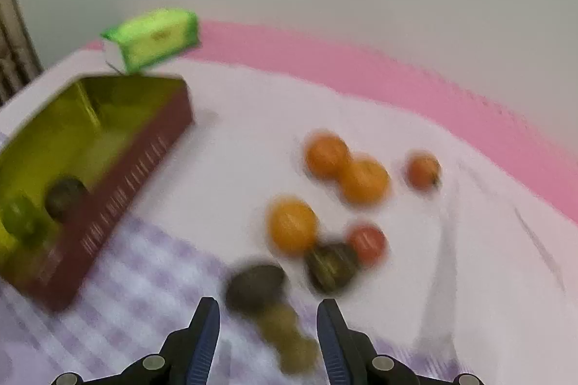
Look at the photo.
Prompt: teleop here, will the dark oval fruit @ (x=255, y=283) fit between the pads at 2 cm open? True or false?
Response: false

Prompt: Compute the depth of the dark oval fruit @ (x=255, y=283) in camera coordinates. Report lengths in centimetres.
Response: 16.9 cm

